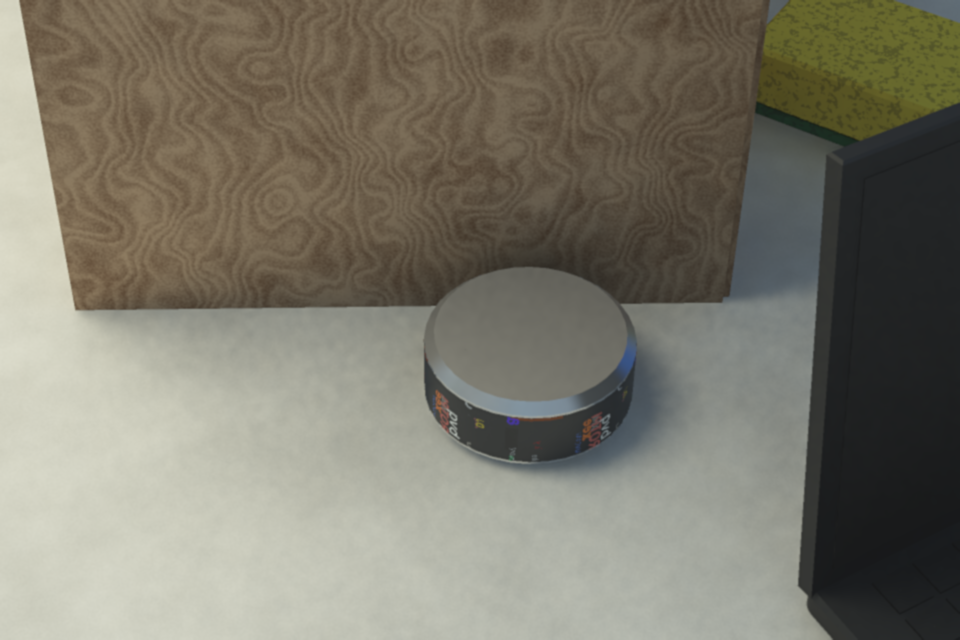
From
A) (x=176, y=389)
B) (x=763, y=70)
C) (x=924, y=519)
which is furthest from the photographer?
(x=763, y=70)

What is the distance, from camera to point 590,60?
75.0 centimetres

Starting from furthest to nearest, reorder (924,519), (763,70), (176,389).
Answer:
(763,70) > (176,389) > (924,519)

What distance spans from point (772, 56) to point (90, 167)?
0.326 m

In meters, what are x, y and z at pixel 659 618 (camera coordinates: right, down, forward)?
(0.066, 0.110, 0.717)

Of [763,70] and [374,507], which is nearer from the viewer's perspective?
[374,507]

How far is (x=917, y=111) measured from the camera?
883 millimetres

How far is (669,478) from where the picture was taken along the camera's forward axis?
767 millimetres

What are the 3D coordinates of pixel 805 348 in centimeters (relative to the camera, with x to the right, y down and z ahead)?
(13.7, 1.2, 82.1)

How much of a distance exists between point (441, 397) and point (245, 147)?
12.6 cm

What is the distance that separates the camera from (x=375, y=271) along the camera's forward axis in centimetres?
82.2

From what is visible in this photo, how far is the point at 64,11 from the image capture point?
72.7cm

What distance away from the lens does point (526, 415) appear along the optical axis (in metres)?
0.748

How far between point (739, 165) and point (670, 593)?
179mm

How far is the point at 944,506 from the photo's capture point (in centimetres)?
72.5

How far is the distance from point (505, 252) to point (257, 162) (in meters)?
0.112

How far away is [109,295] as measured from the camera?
0.827 metres

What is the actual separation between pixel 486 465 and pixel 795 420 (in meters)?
0.128

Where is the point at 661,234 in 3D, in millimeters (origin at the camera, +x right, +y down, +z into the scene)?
(76, -36, 813)

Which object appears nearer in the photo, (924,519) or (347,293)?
(924,519)

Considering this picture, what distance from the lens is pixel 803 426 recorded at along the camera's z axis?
0.788 metres

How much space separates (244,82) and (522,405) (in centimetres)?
16.4
